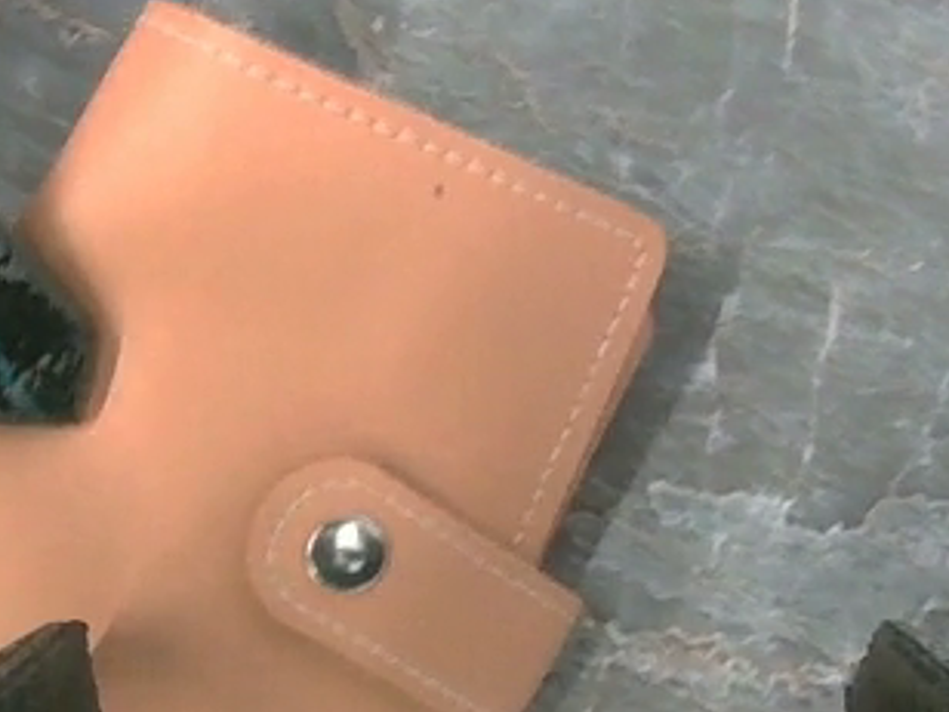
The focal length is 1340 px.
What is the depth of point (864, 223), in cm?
19.3
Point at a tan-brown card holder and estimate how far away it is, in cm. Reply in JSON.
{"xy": [371, 294], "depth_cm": 15.5}
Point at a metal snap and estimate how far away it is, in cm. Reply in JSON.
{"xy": [352, 544], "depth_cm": 15.8}
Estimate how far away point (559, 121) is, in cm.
19.8
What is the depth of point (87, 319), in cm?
15.0
